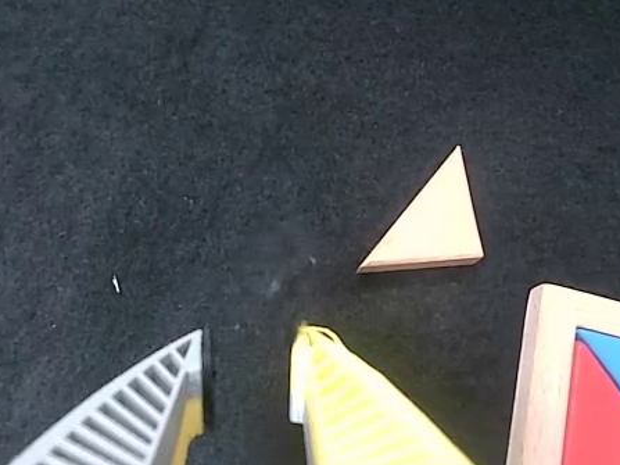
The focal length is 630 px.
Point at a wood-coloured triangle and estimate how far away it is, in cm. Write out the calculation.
Pixel: (430, 221)
Endpoints: (406, 207), (475, 263)
Apparent size = √((475 − 406)² + (263 − 207)²) = 89 px
Actual size ≈ 2.4 cm
Depth = focal length × actual size / apparent size = 630 × 2.4 / 89 = 17.0 cm
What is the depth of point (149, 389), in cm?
10.9
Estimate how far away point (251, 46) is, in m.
0.198
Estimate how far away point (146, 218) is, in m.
0.179
